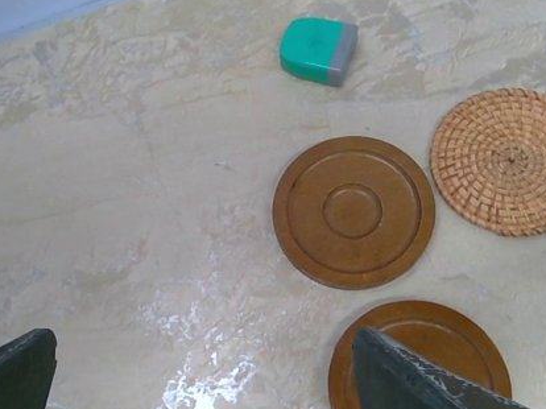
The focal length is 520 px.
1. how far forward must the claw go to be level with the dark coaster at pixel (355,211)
Approx. 18.0 cm.
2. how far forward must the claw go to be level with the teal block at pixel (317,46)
Approx. 28.6 cm.
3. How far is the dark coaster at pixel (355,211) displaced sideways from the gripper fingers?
From here, 9.6 cm to the right.
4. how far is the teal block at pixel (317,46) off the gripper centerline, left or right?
Should be 7.4 cm to the right.
